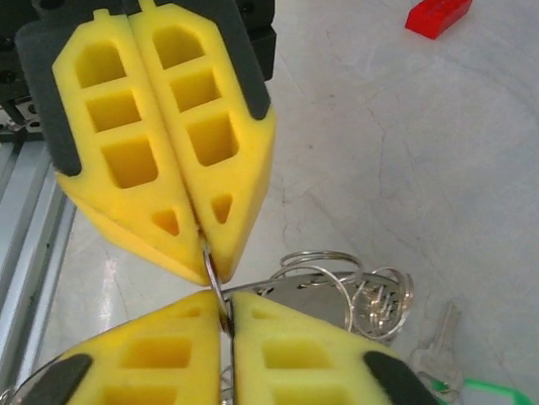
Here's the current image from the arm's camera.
how much do i slide the jaws over and up or down so they're lined up on the silver key seen at (x=433, y=362)
[cm] -> The end effector points straight at the silver key seen at (x=433, y=362) after shifting 11 centimetres to the right and 11 centimetres down.
Approach-axis distance from fingertips to the silver key seen at (x=433, y=362), please. [cm] -> The along-axis distance from the fingertips to the silver key seen at (x=433, y=362) works out to 7 centimetres.
